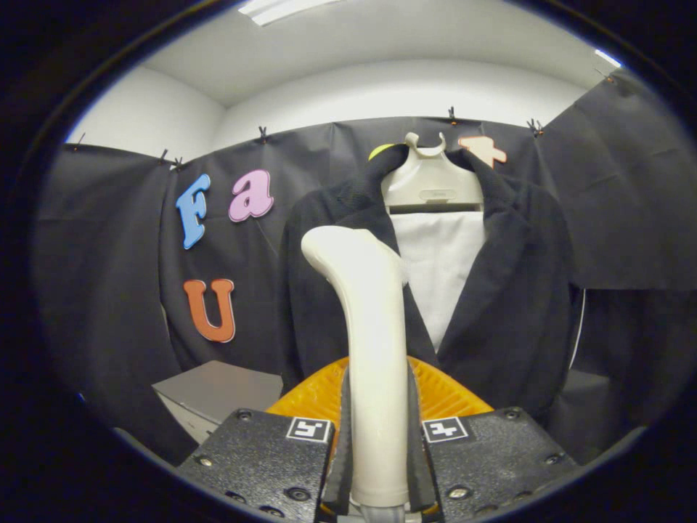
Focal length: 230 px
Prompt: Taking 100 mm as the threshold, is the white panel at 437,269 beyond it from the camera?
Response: Yes.

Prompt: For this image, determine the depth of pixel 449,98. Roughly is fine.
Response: About 729 mm.

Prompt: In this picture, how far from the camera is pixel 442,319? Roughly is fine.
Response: About 245 mm.

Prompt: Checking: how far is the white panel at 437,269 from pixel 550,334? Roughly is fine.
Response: About 184 mm.

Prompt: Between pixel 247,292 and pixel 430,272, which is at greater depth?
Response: Pixel 247,292.

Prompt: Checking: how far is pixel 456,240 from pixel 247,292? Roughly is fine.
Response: About 728 mm.

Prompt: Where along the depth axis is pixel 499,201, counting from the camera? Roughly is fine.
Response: About 232 mm.

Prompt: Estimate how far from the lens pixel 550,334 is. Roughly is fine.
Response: About 193 mm.

